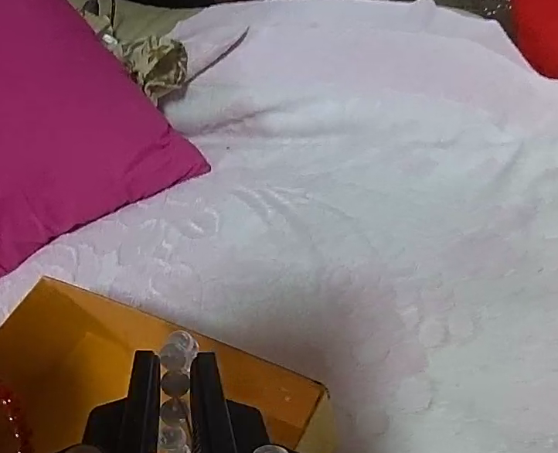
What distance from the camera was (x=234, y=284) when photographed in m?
0.337

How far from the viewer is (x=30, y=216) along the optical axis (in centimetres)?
39.7

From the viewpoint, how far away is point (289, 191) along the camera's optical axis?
42.3 centimetres

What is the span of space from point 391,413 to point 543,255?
158 mm

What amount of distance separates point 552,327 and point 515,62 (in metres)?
0.353

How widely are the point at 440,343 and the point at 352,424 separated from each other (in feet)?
0.233

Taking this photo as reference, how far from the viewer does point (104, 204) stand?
1.432 feet

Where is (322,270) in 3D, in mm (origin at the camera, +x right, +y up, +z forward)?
(31, -30, 333)

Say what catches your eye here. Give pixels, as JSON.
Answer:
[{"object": "pale pink bead bracelet", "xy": [178, 424]}]

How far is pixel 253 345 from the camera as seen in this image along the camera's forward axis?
0.292 m

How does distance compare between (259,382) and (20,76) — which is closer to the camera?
(259,382)

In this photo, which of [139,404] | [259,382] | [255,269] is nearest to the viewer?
[139,404]

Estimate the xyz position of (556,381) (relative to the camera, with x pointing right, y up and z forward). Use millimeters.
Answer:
(162, -82, 227)

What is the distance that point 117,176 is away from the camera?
1.440ft

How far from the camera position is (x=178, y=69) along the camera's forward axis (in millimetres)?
536

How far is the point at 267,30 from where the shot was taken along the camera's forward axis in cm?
55.3

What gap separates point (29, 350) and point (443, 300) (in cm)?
26.8

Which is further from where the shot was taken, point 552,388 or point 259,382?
point 552,388
